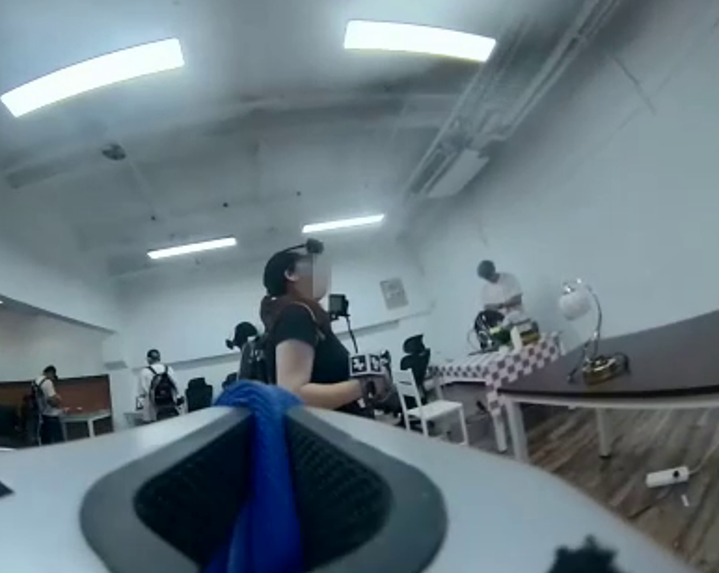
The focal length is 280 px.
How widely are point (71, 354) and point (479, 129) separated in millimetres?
6816

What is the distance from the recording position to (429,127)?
10.981ft

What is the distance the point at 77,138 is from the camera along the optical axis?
1.538m

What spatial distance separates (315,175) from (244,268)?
207.3 cm

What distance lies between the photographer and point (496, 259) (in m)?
3.839

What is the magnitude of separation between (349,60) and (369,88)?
418mm

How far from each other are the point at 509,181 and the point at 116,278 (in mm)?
6155

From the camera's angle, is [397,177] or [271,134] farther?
[397,177]

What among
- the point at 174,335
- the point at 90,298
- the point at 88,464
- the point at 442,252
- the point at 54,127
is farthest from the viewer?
the point at 442,252

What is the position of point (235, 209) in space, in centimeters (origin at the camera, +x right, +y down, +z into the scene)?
(-171.4, -110.7, 358.5)

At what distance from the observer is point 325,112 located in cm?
264.0

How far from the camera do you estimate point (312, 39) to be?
1919mm

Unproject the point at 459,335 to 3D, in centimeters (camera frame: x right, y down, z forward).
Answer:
(168.4, 82.1, 481.8)

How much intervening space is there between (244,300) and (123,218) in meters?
2.310

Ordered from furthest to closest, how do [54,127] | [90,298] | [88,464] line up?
[90,298], [54,127], [88,464]

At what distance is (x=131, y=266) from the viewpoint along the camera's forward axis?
3.688 metres

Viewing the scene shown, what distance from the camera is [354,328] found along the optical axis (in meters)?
4.953

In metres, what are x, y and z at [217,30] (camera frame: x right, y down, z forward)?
(-0.972, -2.036, 1.494)

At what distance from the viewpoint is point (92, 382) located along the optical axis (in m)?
3.173

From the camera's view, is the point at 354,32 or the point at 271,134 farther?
the point at 271,134

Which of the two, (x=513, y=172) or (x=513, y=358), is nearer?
(x=513, y=358)

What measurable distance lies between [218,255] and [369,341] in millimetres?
3044

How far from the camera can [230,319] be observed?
4.212 m
